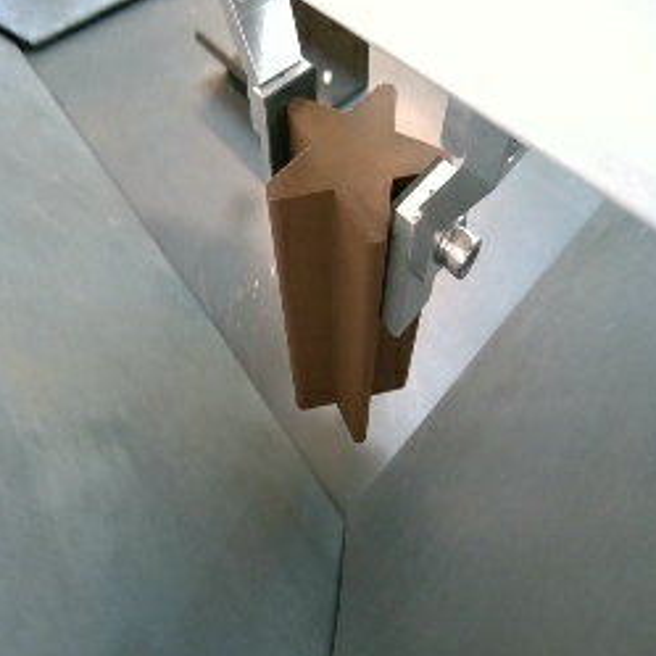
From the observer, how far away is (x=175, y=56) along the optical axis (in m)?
0.427

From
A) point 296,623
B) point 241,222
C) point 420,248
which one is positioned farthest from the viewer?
point 241,222

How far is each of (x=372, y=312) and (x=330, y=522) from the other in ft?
0.343

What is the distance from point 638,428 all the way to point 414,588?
0.087 meters

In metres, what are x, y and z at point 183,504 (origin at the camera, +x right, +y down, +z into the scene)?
(-0.056, 0.051, 0.158)

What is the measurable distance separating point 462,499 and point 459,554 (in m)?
0.022

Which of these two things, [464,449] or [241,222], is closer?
[464,449]

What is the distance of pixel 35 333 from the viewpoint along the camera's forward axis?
0.173 m

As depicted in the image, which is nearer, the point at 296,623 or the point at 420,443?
the point at 296,623

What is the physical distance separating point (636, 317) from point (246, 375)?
0.202 m

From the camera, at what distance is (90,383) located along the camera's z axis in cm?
17.2

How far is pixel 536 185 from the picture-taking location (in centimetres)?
31.9

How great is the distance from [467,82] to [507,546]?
11.5 centimetres

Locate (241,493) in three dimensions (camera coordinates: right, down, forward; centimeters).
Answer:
(-3.8, 5.4, 17.8)

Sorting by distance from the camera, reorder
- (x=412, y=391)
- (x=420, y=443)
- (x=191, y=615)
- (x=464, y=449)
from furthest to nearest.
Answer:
(x=412, y=391) → (x=420, y=443) → (x=464, y=449) → (x=191, y=615)

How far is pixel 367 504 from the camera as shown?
7.94 inches

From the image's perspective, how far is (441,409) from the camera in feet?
0.735

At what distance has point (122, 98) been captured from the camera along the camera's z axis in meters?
0.397

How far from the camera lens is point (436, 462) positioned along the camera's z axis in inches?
7.59

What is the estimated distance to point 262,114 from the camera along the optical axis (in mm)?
136

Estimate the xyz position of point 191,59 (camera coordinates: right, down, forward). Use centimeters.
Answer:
(-14.3, -21.1, 42.4)

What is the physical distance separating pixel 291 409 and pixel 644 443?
166 millimetres

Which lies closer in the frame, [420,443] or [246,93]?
[420,443]
